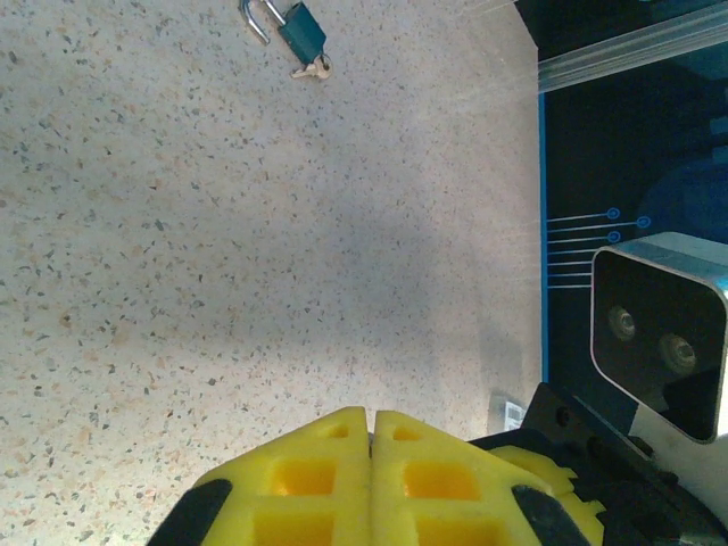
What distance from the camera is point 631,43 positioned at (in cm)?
66.5

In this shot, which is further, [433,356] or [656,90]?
[656,90]

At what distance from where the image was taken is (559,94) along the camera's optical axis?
2.459 ft

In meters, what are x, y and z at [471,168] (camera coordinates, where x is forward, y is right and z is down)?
(0.462, 0.112, -0.108)

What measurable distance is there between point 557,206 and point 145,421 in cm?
69.5

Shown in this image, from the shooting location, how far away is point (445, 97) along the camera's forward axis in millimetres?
424

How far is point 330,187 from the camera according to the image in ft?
0.918

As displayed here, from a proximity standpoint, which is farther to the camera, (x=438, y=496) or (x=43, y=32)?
(x=43, y=32)

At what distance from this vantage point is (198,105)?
0.207 metres

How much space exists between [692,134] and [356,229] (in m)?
0.593

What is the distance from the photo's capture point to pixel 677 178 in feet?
2.042

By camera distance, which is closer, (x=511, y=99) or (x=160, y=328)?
(x=160, y=328)

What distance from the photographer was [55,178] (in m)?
0.158

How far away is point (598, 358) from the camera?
0.134 metres

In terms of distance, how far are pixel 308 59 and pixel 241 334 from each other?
16.4 cm

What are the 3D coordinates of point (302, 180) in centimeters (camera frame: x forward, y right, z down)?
(25.9, -3.6, -5.4)

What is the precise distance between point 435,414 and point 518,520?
0.331 meters
